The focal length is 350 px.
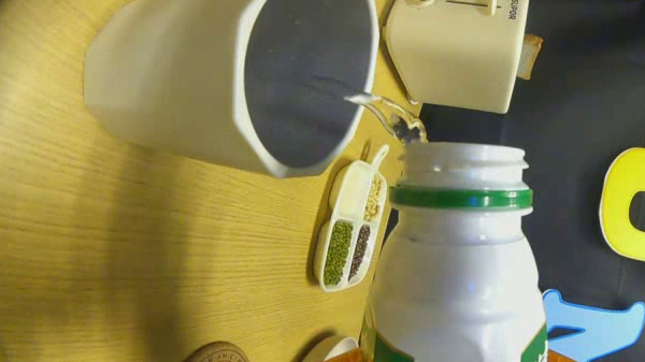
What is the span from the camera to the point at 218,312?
0.228 metres

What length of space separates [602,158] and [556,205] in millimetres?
157

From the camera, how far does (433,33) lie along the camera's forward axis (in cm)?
32.9

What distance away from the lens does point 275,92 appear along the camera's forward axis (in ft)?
0.443

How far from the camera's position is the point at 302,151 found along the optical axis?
0.119 m

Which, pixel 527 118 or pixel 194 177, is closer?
pixel 194 177

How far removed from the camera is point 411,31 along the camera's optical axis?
339 mm

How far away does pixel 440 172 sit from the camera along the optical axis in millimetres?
83

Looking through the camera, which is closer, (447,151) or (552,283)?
(447,151)

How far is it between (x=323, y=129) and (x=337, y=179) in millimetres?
241

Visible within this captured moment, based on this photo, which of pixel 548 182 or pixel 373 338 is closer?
pixel 373 338

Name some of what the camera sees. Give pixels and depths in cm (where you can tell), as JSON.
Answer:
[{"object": "big white cup", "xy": [231, 64], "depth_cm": 7.6}, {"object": "white plastic bottle", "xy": [455, 317], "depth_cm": 7.4}, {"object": "small white divided dish", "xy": [352, 226], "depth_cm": 39.4}, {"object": "cream toaster", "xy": [457, 43], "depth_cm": 32.2}, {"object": "thin clear stream", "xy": [387, 113]}, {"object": "wooden table", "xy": [81, 242]}]

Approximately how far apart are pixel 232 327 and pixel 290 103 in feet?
0.647

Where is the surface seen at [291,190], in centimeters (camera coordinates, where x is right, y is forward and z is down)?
(-2.7, 30.9, 0.9)

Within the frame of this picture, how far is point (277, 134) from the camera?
0.124m

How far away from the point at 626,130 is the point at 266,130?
0.753m

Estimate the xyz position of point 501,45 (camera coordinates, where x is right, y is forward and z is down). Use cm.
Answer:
(16.3, 29.6, -16.2)

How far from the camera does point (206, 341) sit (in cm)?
21.4
